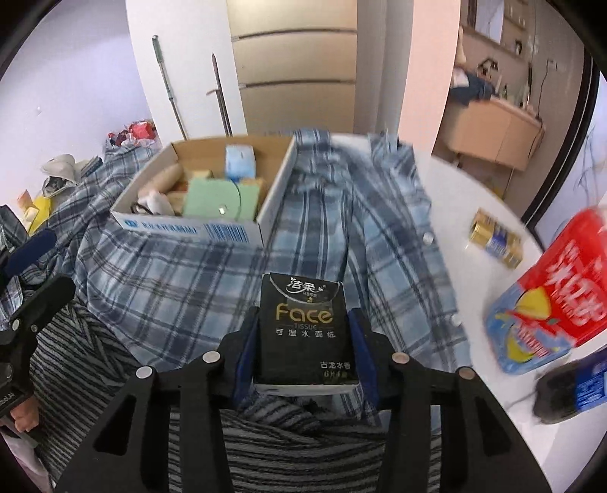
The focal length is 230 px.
lens-to-spot at 327,289 distance: 0.127 meters.
the spot at 119,370 → the spot at 231,368 length: 0.170 meters.
Euclidean the spot at 232,299–the spot at 277,270: 0.053 meters.
3D distance between the spot at 126,137 and the spot at 327,289: 3.072 meters.
viewer distance to the spot at 274,370: 0.089 meters.
camera-to-spot at 277,270 distance: 0.232 meters.
the spot at 119,370/the spot at 231,368 closer to camera: The spot at 231,368.
